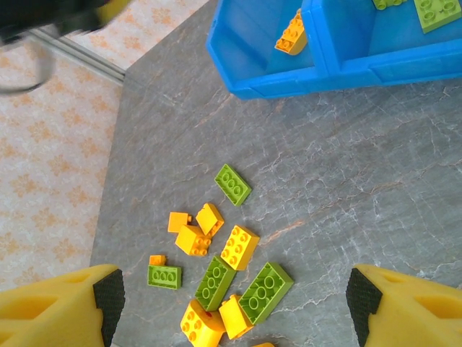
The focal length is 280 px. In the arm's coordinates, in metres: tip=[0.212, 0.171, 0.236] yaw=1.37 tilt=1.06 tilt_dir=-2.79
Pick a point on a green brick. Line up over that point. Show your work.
Green brick: pixel (219, 276)
Spot straight below the gripper: (409, 282)
Offset right in the picture ≈ -0.211 m
Offset up in the picture ≈ 0.009 m
Picture right, in the arm's axes = (cos(yaw), sin(yaw)) = (cos(1.37), sin(1.37)) = (0.199, 0.980)
Picture up, in the arm's axes = (-sin(yaw), cos(yaw)) = (-0.980, 0.199)
Move = offset right * picture right + offset up * picture up = -0.211 * (0.199, 0.980) + 0.009 * (-0.980, 0.199) = (-0.051, -0.205) m
Target = tip + move = (0.212, 0.171) + (-0.051, -0.205) = (0.161, -0.034) m
Distance to move = sqrt((-0.051)^2 + (-0.205)^2) = 0.211 m
Lined up before the move (within 0.02 m)? 0.211 >= 0.02, so no
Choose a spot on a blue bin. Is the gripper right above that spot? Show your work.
Blue bin: pixel (362, 46)
Spot straight below the gripper: (409, 282)
Offset right in the picture ≈ 0.009 m, ignoring height (the point only appears left of the landing spot because of the viewpoint)
Offset up in the picture ≈ 0.249 m
Picture right, in the arm's axes = (cos(yaw), sin(yaw)) = (cos(1.37), sin(1.37)) = (0.199, 0.980)
Picture up, in the arm's axes = (-sin(yaw), cos(yaw)) = (-0.980, 0.199)
Move = offset right * picture right + offset up * picture up = 0.009 * (0.199, 0.980) + 0.249 * (-0.980, 0.199) = (-0.242, 0.058) m
Target = tip + move = (0.212, 0.171) + (-0.242, 0.058) = (-0.030, 0.229) m
Distance to move = sqrt((-0.242)^2 + 0.058^2) = 0.249 m
Lined up (within 0.02 m)? 0.249 >= 0.02, so no
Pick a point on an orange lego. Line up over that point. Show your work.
Orange lego: pixel (203, 327)
Spot straight below the gripper: (409, 282)
Offset right in the picture ≈ -0.222 m
Offset up in the picture ≈ -0.049 m
Picture right, in the arm's axes = (cos(yaw), sin(yaw)) = (cos(1.37), sin(1.37)) = (0.199, 0.980)
Picture up, in the arm's axes = (-sin(yaw), cos(yaw)) = (-0.980, 0.199)
Move = offset right * picture right + offset up * picture up = -0.222 * (0.199, 0.980) + (-0.049) * (-0.980, 0.199) = (0.004, -0.227) m
Target = tip + move = (0.212, 0.171) + (0.004, -0.227) = (0.216, -0.056) m
Distance to move = sqrt(0.004^2 + (-0.227)^2) = 0.227 m
Lined up before the move (within 0.02 m)? 0.227 >= 0.02, so no
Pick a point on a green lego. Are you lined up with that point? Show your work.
Green lego: pixel (271, 283)
Spot straight below the gripper: (409, 282)
Offset right in the picture ≈ -0.138 m
Offset up in the picture ≈ 0.000 m
Picture right, in the arm's axes = (cos(yaw), sin(yaw)) = (cos(1.37), sin(1.37)) = (0.199, 0.980)
Picture up, in the arm's axes = (-sin(yaw), cos(yaw)) = (-0.980, 0.199)
Move = offset right * picture right + offset up * picture up = -0.138 * (0.199, 0.980) + 0.000 * (-0.980, 0.199) = (-0.027, -0.135) m
Target = tip + move = (0.212, 0.171) + (-0.027, -0.135) = (0.185, 0.036) m
Distance to move = sqrt((-0.027)^2 + (-0.135)^2) = 0.138 m
Lined up (within 0.02 m)? 0.138 >= 0.02, so no
